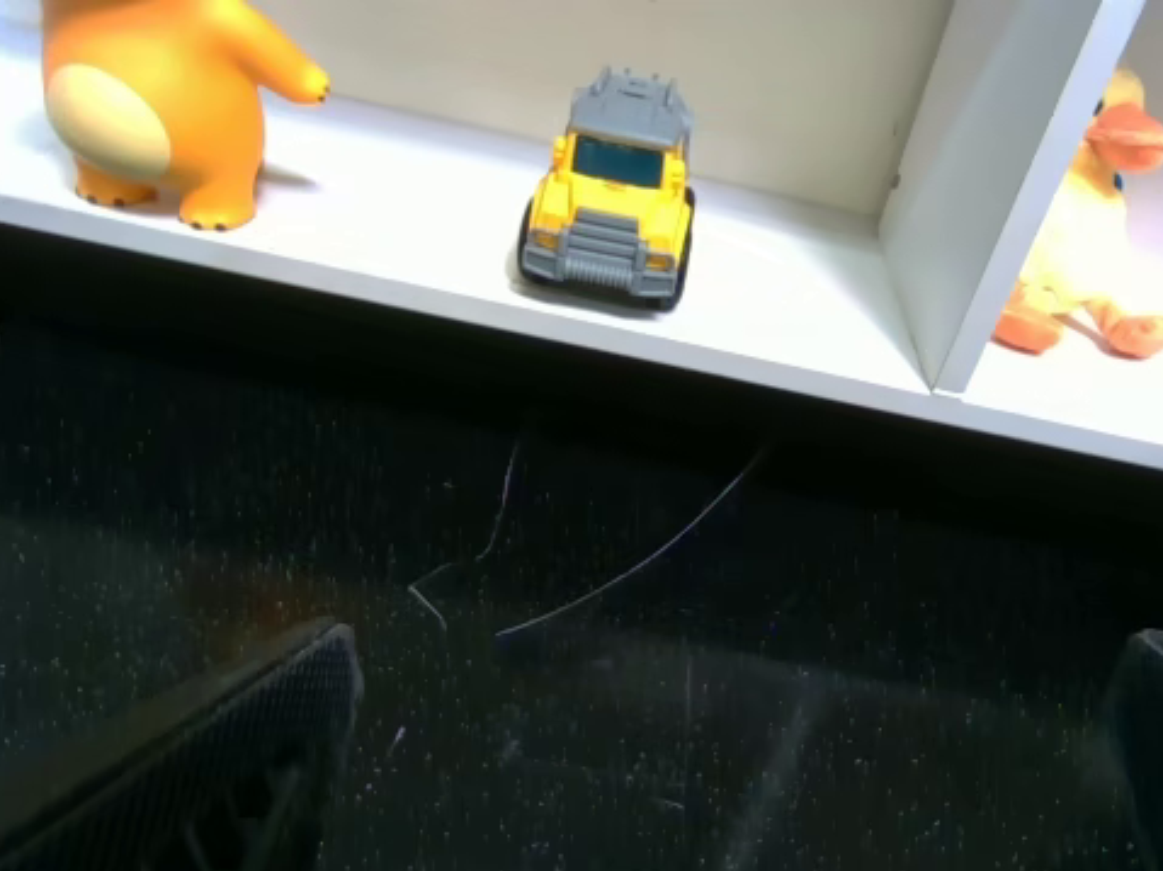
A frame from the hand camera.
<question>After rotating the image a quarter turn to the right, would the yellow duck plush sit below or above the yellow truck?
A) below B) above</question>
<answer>A</answer>
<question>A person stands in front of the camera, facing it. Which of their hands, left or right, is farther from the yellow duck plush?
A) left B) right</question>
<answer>B</answer>
